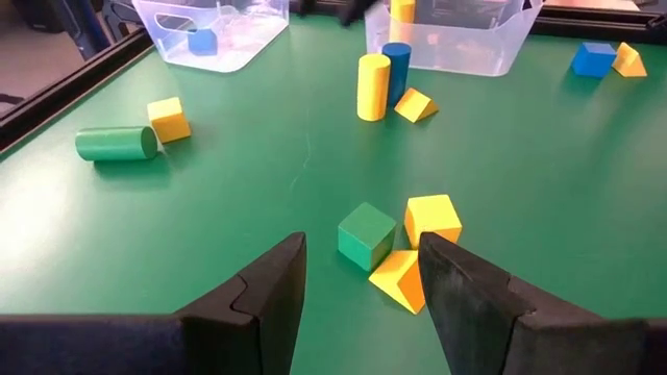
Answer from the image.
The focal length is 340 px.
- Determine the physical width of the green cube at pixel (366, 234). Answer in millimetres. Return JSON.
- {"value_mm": 41}
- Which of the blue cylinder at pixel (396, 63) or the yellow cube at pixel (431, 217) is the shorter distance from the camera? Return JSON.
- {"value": "yellow cube"}
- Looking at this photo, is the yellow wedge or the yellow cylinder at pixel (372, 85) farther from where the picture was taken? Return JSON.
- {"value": "yellow cylinder"}
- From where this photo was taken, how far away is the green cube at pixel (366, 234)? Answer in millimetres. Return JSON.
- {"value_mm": 224}
